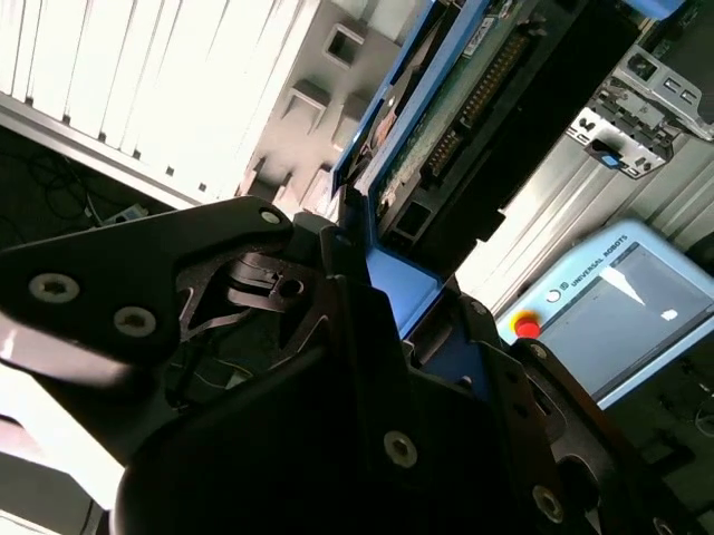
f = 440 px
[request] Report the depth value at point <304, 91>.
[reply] Maybe 41.6 centimeters.
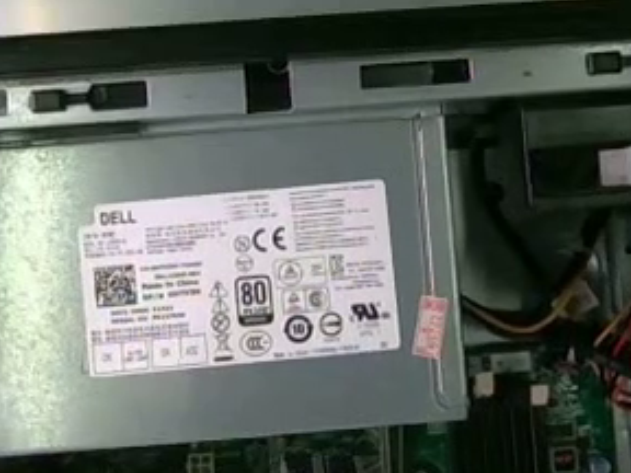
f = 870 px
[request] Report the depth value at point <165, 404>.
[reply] Maybe 21.6 centimeters.
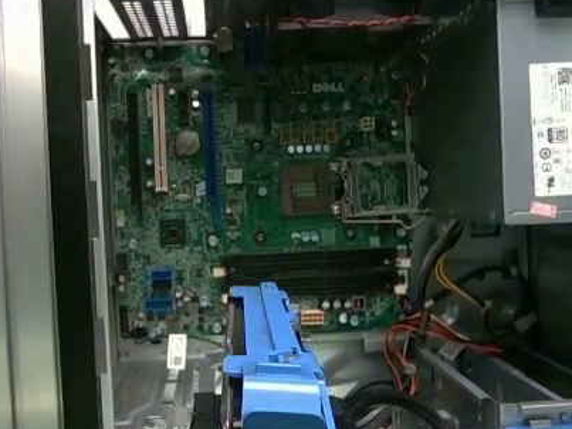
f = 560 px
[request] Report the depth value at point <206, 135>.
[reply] Maybe 45.3 centimeters.
